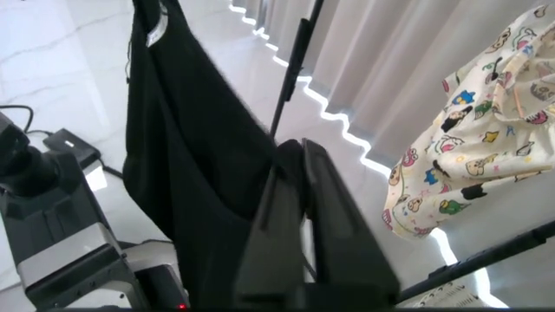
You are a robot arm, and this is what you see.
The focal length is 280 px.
Taking depth into account, the surface at (438, 237) and the surface at (74, 17) are 2342 millimetres apart.
Of the surface at (431, 20) and the surface at (438, 237), the one farther from the camera is the surface at (438, 237).
The camera sees the surface at (94, 68) at a depth of 1504 millimetres.
Measured from the camera, the surface at (543, 285) is 966 millimetres away.
